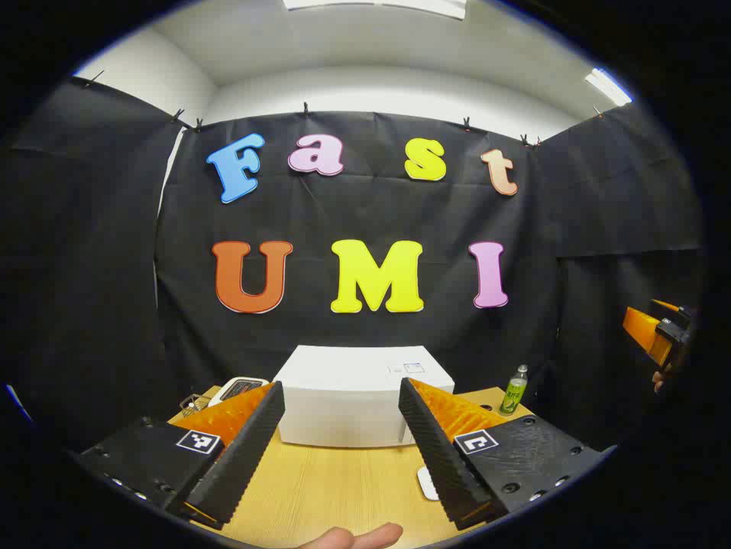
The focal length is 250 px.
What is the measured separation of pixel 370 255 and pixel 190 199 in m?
0.77

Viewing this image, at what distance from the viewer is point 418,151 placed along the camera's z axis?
90.6cm

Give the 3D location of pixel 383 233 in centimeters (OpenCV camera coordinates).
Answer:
(6.6, -16.9, 87.7)

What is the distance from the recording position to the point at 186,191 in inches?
29.43

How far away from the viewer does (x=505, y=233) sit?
2.979 feet

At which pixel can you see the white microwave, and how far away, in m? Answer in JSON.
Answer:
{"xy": [348, 408], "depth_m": 0.445}

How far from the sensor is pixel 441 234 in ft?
2.94

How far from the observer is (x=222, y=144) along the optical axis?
80.1 centimetres

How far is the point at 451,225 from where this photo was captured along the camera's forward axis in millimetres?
900

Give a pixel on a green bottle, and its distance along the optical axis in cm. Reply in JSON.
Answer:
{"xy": [514, 391], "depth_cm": 53.0}

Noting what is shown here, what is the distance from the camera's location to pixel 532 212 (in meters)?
0.92

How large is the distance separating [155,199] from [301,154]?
0.64m

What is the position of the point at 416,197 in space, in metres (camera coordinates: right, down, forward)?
(0.202, -0.336, 0.889)

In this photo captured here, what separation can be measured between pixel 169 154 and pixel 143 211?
328 millimetres

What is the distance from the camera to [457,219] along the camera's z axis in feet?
2.96

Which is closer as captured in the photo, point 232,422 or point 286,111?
point 232,422

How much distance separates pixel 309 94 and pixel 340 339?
130.4 cm

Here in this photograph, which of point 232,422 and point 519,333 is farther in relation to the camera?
point 519,333
